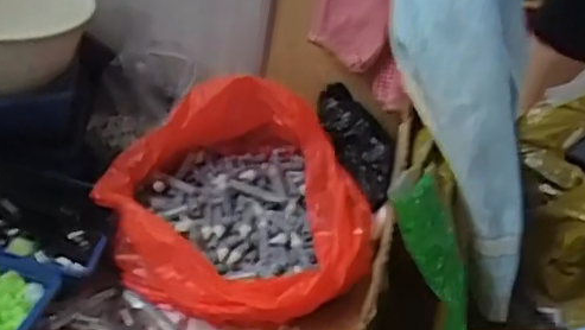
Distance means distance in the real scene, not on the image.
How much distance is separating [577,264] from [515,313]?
0.074 meters

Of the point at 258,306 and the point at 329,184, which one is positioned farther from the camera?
the point at 329,184

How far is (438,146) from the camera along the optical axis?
54.7cm

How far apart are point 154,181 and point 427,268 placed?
27.7cm

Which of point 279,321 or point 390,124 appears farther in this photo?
point 390,124

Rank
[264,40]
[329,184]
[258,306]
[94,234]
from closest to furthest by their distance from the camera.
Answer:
[258,306]
[94,234]
[329,184]
[264,40]

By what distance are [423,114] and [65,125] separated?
316mm

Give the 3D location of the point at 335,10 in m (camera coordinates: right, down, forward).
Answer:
(0.037, -0.136, 0.618)

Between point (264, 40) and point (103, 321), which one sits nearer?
point (103, 321)

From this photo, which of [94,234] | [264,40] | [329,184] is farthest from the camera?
[264,40]

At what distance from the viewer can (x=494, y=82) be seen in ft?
1.718

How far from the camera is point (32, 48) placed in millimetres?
551

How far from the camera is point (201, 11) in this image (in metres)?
0.688

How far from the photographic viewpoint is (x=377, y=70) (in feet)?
2.039

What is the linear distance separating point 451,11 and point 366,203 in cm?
19.3

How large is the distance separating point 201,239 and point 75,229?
110mm

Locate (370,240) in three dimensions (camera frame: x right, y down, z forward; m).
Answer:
(0.069, 0.067, 0.615)

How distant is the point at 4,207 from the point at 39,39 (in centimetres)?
14.2

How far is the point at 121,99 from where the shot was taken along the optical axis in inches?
27.51

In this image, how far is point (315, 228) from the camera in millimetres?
613

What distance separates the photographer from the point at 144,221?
1.747 ft

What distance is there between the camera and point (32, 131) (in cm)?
61.2

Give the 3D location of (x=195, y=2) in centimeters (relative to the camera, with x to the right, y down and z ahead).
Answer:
(-9.6, -15.9, 68.3)
